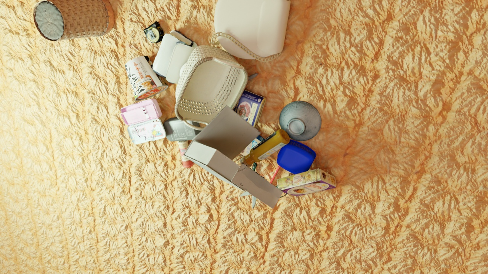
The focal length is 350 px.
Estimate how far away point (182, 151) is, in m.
1.29
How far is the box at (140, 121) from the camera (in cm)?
130.1
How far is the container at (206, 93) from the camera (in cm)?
107.2
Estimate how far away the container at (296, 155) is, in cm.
114.0
